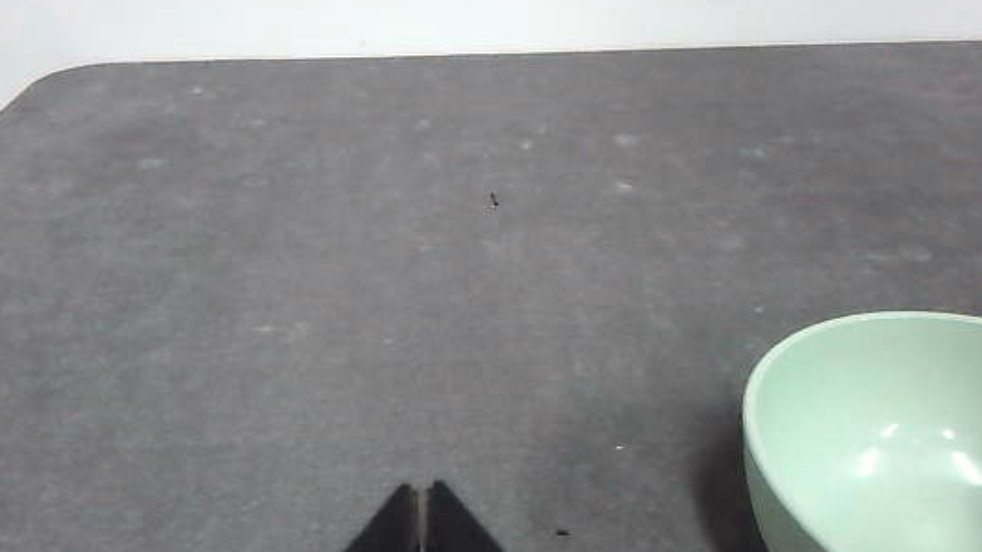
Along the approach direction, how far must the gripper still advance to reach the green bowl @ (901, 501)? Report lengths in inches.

5.1

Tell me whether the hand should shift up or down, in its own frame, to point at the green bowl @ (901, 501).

down

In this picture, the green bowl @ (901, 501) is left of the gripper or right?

right

